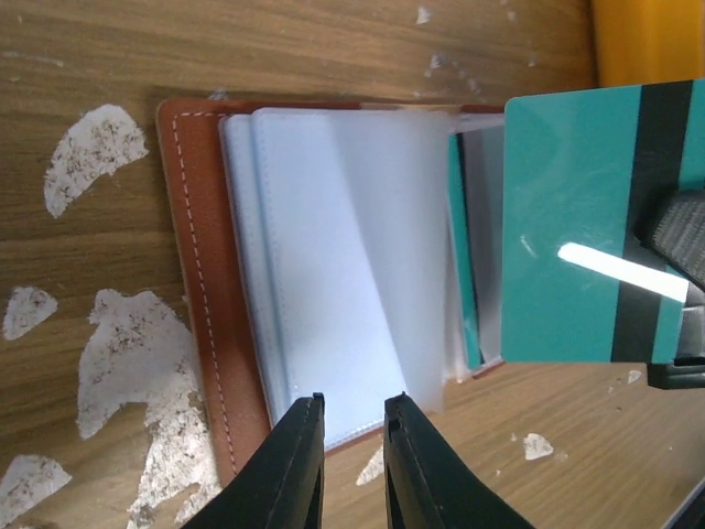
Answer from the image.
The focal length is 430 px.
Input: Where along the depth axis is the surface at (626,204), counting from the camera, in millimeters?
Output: about 124 millimeters
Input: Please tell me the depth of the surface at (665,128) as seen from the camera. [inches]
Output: about 4.6 inches
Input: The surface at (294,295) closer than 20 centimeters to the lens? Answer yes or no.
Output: yes
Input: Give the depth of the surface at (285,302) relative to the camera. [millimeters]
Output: about 113 millimeters
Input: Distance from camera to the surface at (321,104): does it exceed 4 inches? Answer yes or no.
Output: yes
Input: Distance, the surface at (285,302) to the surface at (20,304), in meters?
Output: about 0.057 meters
